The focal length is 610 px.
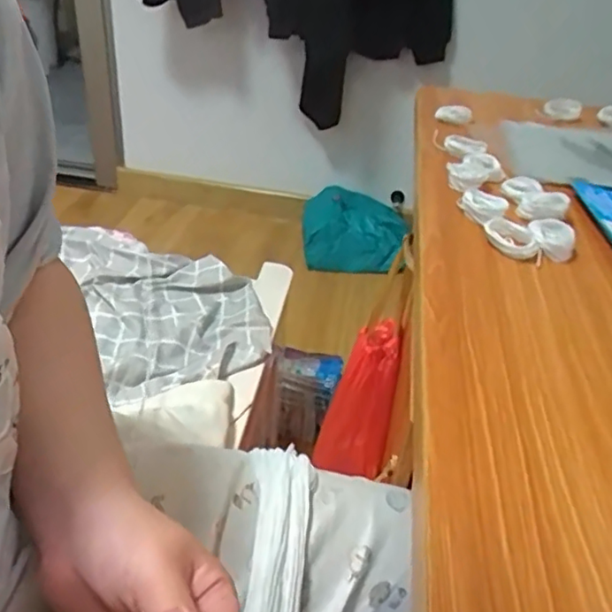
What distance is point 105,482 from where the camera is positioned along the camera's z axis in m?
0.314

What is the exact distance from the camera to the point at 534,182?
434mm

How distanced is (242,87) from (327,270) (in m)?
0.591

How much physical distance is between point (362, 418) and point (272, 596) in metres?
0.293

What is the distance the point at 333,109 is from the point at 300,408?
903 millimetres

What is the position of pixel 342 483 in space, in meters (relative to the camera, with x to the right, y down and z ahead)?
(0.030, 0.145, 0.503)

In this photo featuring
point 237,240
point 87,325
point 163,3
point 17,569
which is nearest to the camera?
point 17,569

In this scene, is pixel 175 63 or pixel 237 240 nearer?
pixel 175 63

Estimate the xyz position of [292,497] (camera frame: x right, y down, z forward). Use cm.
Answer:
(-1.0, 14.2, 45.5)

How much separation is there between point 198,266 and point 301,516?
0.560 m

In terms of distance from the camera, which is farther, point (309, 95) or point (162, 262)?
point (309, 95)

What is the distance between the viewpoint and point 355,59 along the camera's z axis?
1.692 m

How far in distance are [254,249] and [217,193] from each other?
0.744 feet

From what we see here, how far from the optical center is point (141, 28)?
1932 millimetres

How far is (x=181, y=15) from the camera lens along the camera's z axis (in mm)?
1623

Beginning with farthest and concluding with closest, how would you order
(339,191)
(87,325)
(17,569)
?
(339,191), (87,325), (17,569)

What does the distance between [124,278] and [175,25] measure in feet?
3.466

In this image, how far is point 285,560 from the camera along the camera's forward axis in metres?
0.424

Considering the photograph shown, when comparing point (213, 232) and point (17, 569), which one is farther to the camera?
point (213, 232)

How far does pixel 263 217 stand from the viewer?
1999 mm

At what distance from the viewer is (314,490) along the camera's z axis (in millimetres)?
477

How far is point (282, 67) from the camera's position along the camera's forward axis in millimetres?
1715

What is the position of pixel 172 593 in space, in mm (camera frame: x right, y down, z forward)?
(-58, 126, 268)
